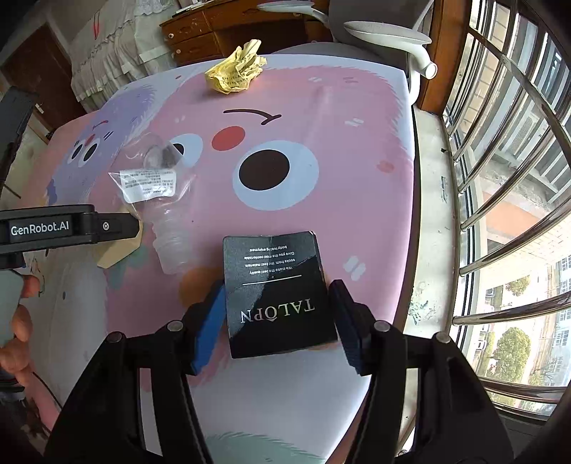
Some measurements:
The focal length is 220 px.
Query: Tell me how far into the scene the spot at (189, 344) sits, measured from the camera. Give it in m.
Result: About 0.071 meters.
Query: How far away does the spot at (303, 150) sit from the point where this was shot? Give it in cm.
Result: About 18.0 centimeters.
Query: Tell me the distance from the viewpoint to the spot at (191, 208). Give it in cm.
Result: About 17.5 centimeters.
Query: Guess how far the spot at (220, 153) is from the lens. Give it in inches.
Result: About 7.7 inches.
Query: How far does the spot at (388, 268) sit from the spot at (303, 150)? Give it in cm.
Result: About 11.7 centimeters.
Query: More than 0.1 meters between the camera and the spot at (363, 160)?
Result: Yep.
